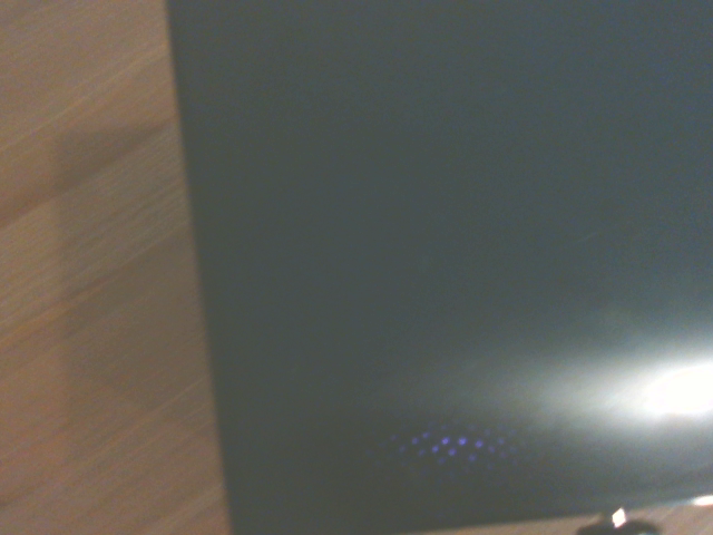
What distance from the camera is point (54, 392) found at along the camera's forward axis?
0.287 m

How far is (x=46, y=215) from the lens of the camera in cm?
30.5

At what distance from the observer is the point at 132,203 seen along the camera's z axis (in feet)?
1.008

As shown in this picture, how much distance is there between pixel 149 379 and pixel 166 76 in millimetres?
142

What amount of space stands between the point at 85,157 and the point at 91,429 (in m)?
0.122

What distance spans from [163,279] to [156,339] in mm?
27

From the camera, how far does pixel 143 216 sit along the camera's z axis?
30.6 cm

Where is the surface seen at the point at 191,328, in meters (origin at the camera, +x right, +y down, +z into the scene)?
(-0.071, 0.023, 0.294)

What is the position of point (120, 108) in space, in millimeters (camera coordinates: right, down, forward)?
(-108, -78, 317)

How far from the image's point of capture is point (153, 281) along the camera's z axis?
0.299 meters

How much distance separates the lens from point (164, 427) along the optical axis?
285 millimetres

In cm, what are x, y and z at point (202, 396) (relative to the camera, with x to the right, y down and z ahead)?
(-6.4, 5.1, 28.8)

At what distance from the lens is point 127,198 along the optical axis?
30.8 centimetres

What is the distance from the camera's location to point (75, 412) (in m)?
0.285

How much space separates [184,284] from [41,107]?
10.9cm

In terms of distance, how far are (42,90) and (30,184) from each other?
0.152 ft

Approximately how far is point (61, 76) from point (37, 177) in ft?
0.168

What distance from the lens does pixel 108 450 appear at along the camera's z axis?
28.2cm
